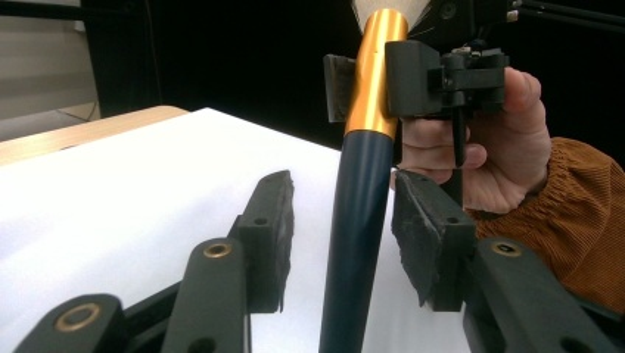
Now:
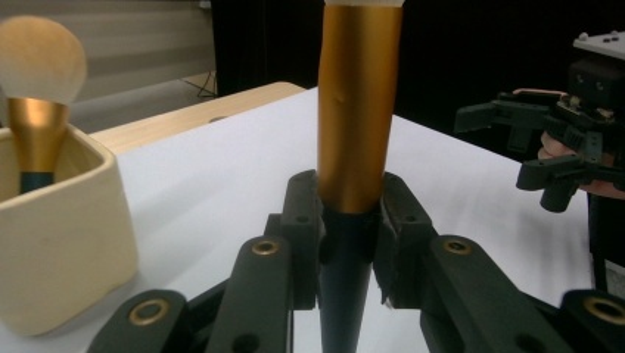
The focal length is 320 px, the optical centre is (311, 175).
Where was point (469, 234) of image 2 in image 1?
hidden
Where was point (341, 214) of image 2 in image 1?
moved
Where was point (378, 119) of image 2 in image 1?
moved
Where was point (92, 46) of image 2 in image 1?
out of view
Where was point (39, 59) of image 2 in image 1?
out of view
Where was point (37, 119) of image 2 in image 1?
out of view
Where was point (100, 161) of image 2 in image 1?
out of view
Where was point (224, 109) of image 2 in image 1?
[84, 136]
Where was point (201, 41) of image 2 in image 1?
[80, 68]
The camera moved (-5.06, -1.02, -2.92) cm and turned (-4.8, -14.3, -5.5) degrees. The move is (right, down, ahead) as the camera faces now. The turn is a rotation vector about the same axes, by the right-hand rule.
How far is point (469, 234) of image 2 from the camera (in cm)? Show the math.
In image 1: hidden, so can't triangulate
Depth ≈ 35.9 cm
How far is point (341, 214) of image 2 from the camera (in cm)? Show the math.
In image 1: it moved, so can't triangulate
Depth ≈ 8.5 cm
